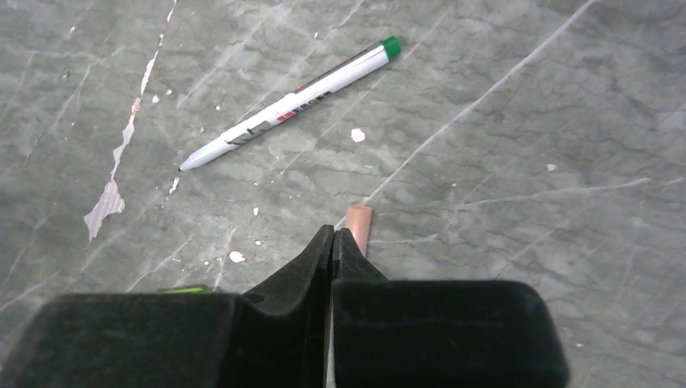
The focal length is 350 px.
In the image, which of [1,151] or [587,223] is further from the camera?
[1,151]

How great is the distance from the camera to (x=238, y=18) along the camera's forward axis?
179mm

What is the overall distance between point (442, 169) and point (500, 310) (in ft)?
0.497

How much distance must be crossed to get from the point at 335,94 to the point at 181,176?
9.6 cm

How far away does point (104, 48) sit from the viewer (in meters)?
0.188

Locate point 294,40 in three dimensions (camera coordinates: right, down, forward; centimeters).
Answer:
(-2.8, -7.7, 17.8)

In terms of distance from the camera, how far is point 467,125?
0.574 feet

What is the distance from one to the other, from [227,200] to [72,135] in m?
0.097

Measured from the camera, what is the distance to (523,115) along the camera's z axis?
0.563 ft

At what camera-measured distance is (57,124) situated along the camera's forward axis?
19.6 cm

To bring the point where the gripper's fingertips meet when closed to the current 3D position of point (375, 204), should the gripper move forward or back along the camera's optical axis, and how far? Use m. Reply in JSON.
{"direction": "forward", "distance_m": 0.035}

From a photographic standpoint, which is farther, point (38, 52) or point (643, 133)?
point (38, 52)

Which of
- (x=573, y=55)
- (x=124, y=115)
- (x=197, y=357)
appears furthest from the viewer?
(x=124, y=115)

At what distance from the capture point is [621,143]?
0.554 feet

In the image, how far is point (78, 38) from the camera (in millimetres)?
189

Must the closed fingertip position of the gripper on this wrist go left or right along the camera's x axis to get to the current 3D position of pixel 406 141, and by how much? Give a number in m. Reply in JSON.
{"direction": "right", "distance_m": 0.035}

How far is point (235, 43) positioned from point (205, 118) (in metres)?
0.042

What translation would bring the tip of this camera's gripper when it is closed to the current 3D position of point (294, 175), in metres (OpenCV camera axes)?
(-0.024, -0.028, 0.037)

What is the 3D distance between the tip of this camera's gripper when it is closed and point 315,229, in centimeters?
4.2

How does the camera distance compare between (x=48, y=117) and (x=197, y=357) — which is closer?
(x=197, y=357)

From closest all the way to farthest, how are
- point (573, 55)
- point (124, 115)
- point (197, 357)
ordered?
point (197, 357), point (573, 55), point (124, 115)

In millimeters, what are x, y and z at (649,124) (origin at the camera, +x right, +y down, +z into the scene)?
(144, -32, 167)

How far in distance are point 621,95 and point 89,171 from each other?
0.282 m

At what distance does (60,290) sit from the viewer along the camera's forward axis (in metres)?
0.209

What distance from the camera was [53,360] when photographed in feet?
0.100

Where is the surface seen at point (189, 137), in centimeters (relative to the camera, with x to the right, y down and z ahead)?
(-8.7, -3.0, 19.0)

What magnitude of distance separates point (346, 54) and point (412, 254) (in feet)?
0.355
